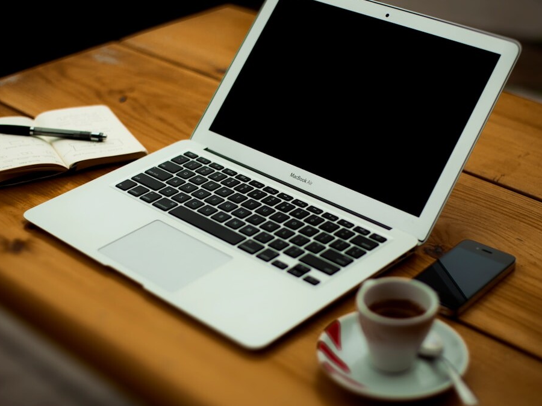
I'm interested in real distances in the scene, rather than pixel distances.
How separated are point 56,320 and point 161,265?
13 centimetres

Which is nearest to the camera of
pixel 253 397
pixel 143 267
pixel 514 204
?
pixel 253 397

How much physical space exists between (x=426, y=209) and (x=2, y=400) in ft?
4.07

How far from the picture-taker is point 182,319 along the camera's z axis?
2.30 feet

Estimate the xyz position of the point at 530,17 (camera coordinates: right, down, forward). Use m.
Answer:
(1.42, -1.02, 3.52)

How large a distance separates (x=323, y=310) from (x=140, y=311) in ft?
0.67

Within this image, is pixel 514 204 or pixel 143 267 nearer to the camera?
pixel 143 267

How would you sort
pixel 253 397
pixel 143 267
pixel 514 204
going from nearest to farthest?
pixel 253 397
pixel 143 267
pixel 514 204

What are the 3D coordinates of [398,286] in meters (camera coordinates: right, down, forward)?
(0.12, 0.08, 0.63)

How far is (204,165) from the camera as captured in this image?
3.16 feet

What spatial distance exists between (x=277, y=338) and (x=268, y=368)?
0.13 ft

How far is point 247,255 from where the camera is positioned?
78 cm

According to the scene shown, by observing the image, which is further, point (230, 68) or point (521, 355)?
point (230, 68)

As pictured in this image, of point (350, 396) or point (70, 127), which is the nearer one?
point (350, 396)

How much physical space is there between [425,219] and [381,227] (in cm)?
6

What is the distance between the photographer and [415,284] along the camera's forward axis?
62cm

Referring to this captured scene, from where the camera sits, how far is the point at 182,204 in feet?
2.89

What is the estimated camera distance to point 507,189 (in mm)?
1012

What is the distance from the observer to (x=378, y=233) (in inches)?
32.2

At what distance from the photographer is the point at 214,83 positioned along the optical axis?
1325 mm

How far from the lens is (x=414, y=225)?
0.82 meters

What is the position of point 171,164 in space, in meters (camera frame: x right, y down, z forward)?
(-0.15, -0.06, 0.96)

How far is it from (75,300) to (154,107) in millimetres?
577
